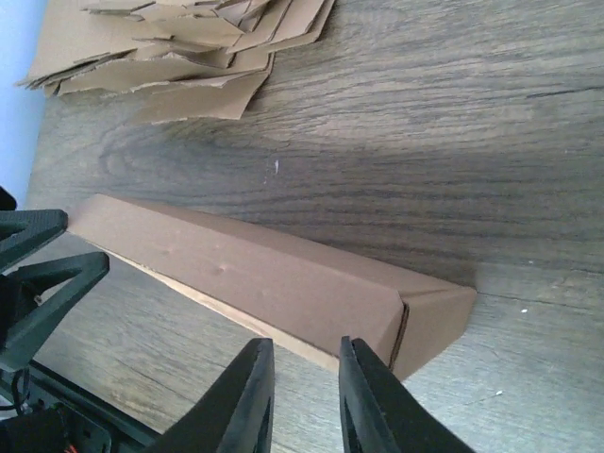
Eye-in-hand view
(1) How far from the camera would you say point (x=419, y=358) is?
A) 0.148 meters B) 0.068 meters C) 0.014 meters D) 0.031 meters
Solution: A
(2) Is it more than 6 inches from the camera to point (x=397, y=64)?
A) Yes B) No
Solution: A
